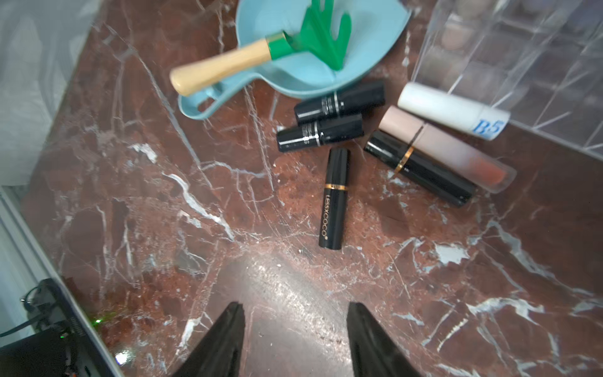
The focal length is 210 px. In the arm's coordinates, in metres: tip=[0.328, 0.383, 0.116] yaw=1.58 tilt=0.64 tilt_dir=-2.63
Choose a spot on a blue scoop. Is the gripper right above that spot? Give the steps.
Blue scoop: pixel (298, 75)
Where the gripper would land: (333, 261)
Offset right in the image ~ -0.031 m
Offset up in the image ~ 0.163 m
Image right, in the arm's axes = (cos(yaw), sin(yaw)) = (cos(1.58), sin(1.58)) = (-0.009, 1.000)
Image up, in the arm's axes = (-sin(yaw), cos(yaw)) = (-1.000, -0.009)
Move = offset right * image right + offset up * image up = -0.031 * (-0.009, 1.000) + 0.163 * (-1.000, -0.009) = (-0.163, -0.032) m
Goal = tip + move = (0.328, 0.383) + (-0.163, -0.032) = (0.165, 0.351) m
Distance to move = sqrt((-0.163)**2 + (-0.032)**2) = 0.166 m
Lined up (within 0.02 m)? 0.166 >= 0.02, so no
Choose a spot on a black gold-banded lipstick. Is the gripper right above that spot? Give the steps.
Black gold-banded lipstick: pixel (338, 166)
Where the gripper would land: (333, 261)
Offset right in the image ~ 0.007 m
Offset up in the image ~ 0.076 m
Image right, in the arm's axes = (cos(yaw), sin(yaw)) = (cos(1.58), sin(1.58)) = (-0.009, 1.000)
Image up, in the arm's axes = (-sin(yaw), cos(yaw)) = (-1.000, -0.009)
Move = offset right * image right + offset up * image up = 0.007 * (-0.009, 1.000) + 0.076 * (-1.000, -0.009) = (-0.076, 0.006) m
Goal = tip + move = (0.328, 0.383) + (-0.076, 0.006) = (0.252, 0.389) m
Distance to move = sqrt((-0.076)**2 + 0.006**2) = 0.076 m
Lined up (within 0.02 m)? 0.076 >= 0.02, so no
